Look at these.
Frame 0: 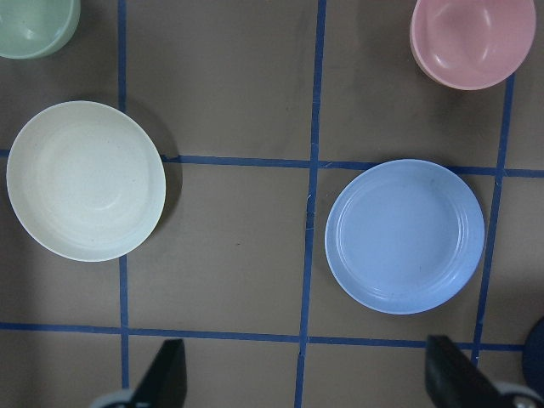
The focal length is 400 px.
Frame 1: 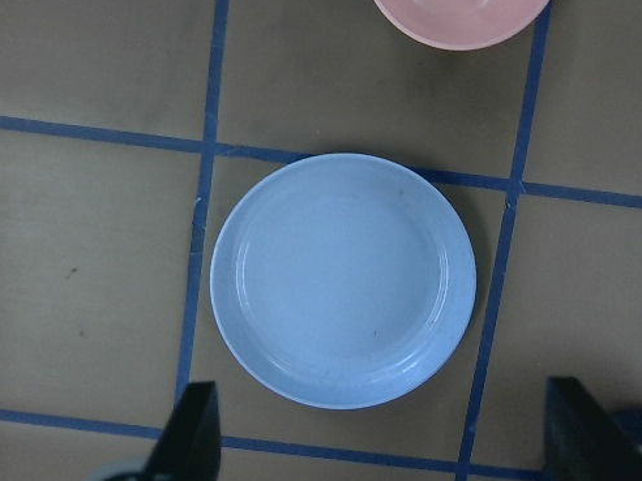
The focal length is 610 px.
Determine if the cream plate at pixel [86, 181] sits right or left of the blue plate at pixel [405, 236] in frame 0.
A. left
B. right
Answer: A
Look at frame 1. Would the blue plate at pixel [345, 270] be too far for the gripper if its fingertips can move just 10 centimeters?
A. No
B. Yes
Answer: B
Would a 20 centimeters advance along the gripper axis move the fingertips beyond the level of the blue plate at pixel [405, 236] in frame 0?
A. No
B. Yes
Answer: A
